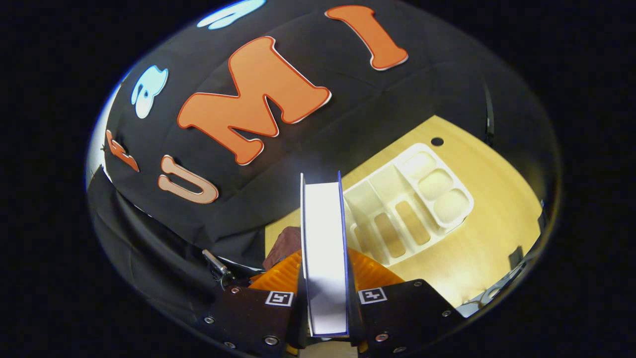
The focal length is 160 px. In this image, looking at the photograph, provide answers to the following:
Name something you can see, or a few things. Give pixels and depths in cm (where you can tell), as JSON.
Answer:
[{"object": "light wooden table", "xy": [497, 214]}, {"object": "schoolbag", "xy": [282, 243], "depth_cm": 57.3}, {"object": "bookshelf", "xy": [412, 199], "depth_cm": 41.7}]

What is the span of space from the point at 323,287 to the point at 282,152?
401mm

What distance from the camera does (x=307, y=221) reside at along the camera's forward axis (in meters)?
0.125

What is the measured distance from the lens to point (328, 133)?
0.423 meters

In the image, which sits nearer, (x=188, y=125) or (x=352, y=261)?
(x=352, y=261)

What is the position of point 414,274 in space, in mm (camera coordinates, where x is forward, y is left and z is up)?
(315, -261, -281)

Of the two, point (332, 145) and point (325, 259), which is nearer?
point (325, 259)

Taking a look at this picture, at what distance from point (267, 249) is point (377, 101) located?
877 millimetres

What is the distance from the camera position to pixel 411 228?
39.8 cm

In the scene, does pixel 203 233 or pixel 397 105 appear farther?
pixel 203 233

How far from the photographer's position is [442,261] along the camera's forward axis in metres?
0.285

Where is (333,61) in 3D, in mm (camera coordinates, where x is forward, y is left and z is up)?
(257, -33, 304)

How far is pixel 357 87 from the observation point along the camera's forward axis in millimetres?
325

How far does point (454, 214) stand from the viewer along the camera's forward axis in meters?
0.235

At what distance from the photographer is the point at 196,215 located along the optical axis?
0.544 m

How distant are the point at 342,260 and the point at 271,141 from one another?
373 millimetres

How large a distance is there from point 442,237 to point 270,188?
0.578m

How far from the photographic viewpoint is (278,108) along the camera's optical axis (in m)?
0.324
